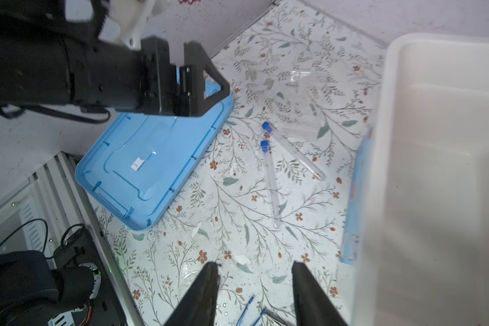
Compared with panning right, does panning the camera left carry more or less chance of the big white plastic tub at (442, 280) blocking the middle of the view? less
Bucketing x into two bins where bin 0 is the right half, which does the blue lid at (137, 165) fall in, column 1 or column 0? column 1
